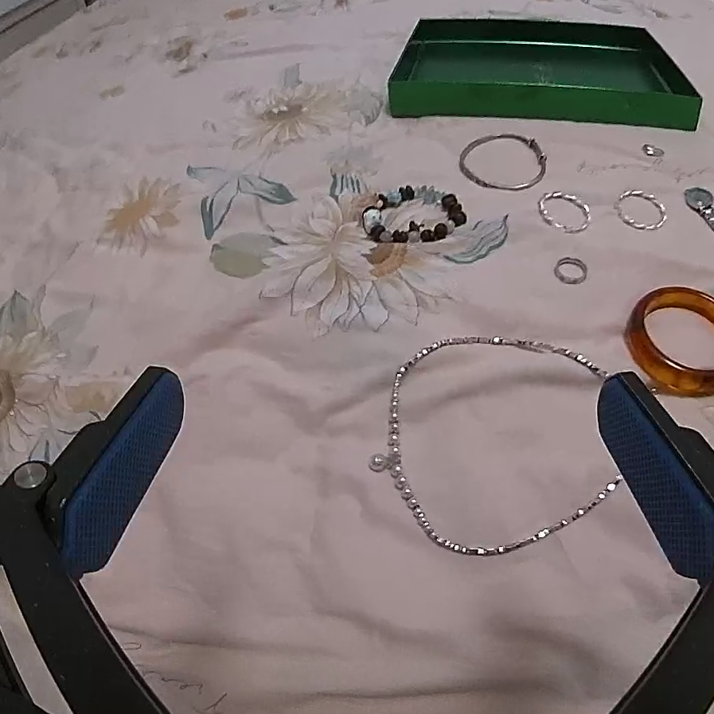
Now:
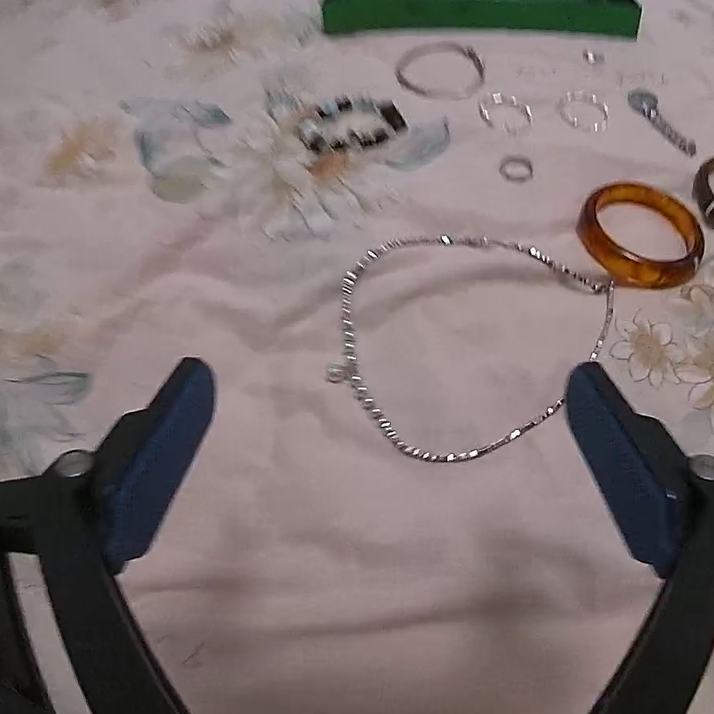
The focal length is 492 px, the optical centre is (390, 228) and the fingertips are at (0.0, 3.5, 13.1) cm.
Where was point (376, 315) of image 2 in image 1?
[422, 411]
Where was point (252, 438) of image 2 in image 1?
[294, 515]
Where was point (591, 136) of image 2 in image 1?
[646, 236]
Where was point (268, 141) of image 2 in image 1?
[330, 225]
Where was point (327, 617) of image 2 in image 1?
[347, 683]
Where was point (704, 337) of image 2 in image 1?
out of view
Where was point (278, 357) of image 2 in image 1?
[324, 441]
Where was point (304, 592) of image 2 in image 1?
[328, 659]
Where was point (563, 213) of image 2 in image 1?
[613, 318]
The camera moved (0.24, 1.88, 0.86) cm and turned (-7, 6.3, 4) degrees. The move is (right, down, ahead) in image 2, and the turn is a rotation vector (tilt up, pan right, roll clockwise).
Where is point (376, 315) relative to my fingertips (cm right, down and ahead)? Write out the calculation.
Same point in image 1: (422, 411)
Lens distortion: too large to triangulate
Estimated depth ≈ 22.7 cm
Right of the camera = (x − centre x) × depth ÷ focal length = (376 − 390) × 22.7 ÷ 492 = -0.6 cm
Down from the camera = (y − centre y) × depth ÷ focal length = (315 − 228) × 22.7 ÷ 492 = 4.0 cm
From the fingertips = (right, down, depth) − fingertips = (-0.6, 4.0, 22.7) − (0.0, 3.5, 13.1) = (-0.6, 0.5, 9.6) cm
Between the fingers? no
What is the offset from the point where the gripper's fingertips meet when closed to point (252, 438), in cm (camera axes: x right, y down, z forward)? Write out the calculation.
Same point in image 1: (294, 515)
Lens distortion: too large to triangulate
Estimated depth ≈ 19.0 cm
Right of the camera ≈ -5.9 cm
Down from the camera ≈ 8.9 cm
From the fingertips = (right, down, depth) − fingertips = (-5.9, 8.9, 19.0) − (0.0, 3.5, 13.1) = (-5.9, 5.4, 5.9) cm
Between the fingers? no
